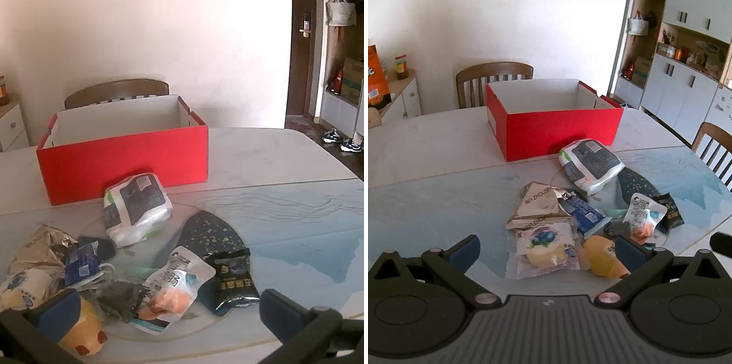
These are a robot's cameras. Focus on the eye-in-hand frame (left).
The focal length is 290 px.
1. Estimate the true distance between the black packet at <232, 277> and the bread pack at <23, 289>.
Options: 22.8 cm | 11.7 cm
22.8 cm
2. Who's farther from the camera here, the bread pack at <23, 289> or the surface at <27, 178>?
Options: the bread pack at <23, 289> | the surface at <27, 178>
the surface at <27, 178>
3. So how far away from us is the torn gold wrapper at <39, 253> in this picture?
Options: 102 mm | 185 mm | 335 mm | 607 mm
335 mm
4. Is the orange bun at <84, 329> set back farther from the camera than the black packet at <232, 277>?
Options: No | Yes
No
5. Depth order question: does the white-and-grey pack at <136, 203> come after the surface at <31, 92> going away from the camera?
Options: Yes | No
No
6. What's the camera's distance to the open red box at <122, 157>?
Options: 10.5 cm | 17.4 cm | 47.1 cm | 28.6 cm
47.1 cm
